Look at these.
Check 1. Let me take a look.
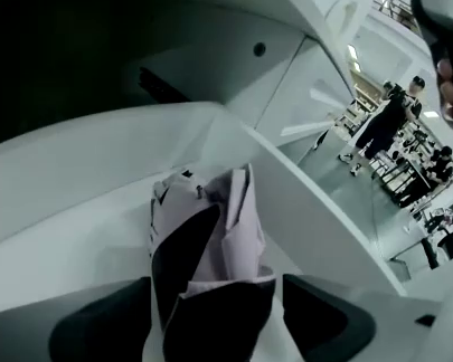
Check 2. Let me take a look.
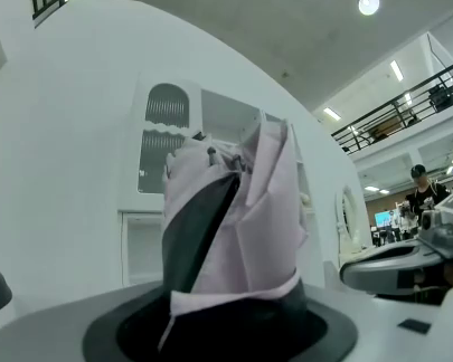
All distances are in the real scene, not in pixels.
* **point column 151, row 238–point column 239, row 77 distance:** 1.43 meters
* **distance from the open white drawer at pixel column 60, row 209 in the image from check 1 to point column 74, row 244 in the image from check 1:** 0.04 meters
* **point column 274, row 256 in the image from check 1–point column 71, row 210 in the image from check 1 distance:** 0.21 meters
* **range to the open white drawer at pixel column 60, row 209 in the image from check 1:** 0.11 meters
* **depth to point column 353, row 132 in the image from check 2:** 3.48 meters
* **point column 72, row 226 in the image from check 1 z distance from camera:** 0.11 meters
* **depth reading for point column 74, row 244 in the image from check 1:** 0.10 meters
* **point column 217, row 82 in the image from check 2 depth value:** 1.19 meters
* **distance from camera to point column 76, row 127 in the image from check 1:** 0.09 meters
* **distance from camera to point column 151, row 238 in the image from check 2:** 0.64 meters
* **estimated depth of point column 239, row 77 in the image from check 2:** 1.37 meters
